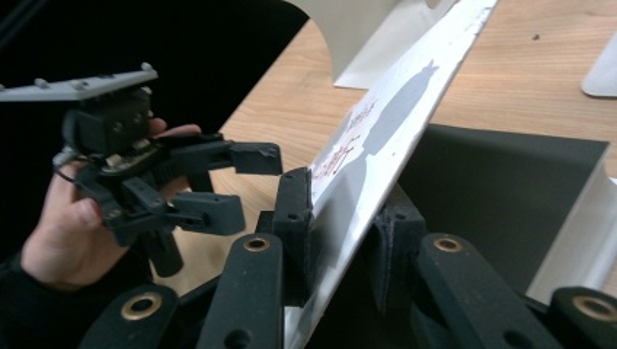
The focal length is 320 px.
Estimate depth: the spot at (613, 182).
13 cm.

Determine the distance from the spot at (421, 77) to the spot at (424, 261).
6 cm.

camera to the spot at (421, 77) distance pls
10 cm.

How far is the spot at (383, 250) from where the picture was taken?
8 cm.

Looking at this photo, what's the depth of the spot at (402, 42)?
31 cm.

